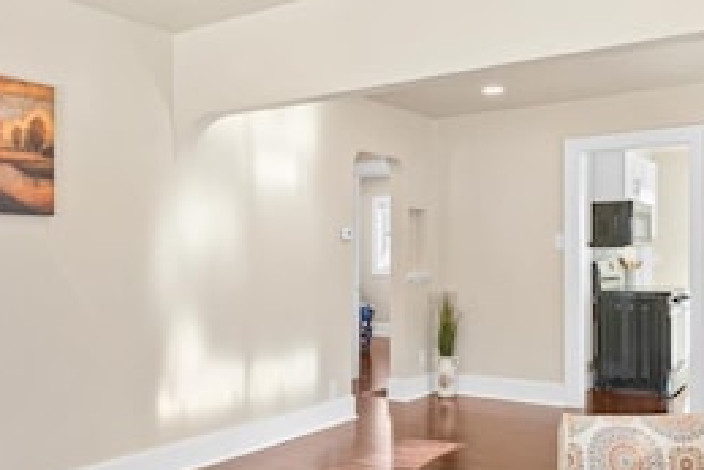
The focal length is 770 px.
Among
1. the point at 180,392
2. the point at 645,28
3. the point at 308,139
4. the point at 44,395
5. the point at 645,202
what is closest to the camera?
the point at 645,28

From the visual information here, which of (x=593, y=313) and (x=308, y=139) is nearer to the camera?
(x=308, y=139)

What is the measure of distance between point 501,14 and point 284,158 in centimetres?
219

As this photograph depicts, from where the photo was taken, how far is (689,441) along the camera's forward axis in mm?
2374

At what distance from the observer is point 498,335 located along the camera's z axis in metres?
6.57

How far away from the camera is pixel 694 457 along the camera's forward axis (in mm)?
2346

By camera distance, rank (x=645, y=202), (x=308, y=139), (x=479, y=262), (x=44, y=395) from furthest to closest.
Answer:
1. (x=645, y=202)
2. (x=479, y=262)
3. (x=308, y=139)
4. (x=44, y=395)

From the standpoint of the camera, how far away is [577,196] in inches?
244

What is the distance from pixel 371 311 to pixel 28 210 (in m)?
6.75

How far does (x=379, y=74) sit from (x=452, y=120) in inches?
137

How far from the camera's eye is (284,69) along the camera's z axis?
12.4 ft

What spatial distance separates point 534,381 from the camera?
6.41 meters

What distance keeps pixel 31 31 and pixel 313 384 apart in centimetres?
294

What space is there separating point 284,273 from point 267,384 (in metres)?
0.73

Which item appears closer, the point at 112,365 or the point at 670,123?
the point at 112,365

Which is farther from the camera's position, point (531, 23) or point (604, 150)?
point (604, 150)

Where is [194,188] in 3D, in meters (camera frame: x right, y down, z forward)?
(-0.91, -0.26, 4.30)

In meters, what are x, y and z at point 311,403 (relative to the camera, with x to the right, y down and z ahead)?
(-0.30, 1.16, 5.21)

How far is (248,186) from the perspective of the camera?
4.70 meters

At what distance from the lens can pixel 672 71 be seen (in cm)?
535

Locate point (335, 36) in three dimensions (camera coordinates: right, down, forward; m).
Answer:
(-0.09, -0.92, 3.59)

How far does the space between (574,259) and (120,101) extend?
385 cm

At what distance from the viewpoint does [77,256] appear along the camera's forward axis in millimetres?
3626
